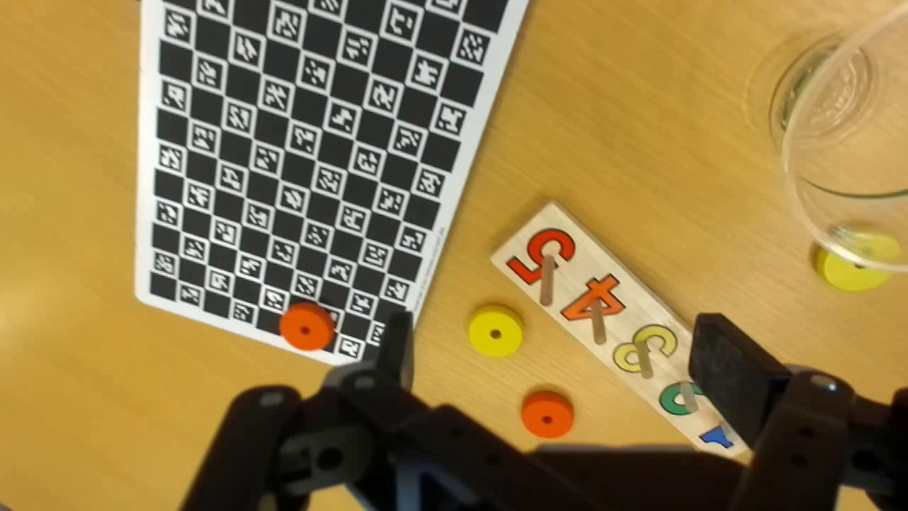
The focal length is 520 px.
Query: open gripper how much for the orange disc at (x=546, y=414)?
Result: 0.037 m
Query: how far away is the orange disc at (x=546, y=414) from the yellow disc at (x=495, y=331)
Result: 0.073 m
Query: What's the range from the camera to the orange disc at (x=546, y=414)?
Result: 0.367 m
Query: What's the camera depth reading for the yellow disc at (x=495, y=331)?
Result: 0.353 m
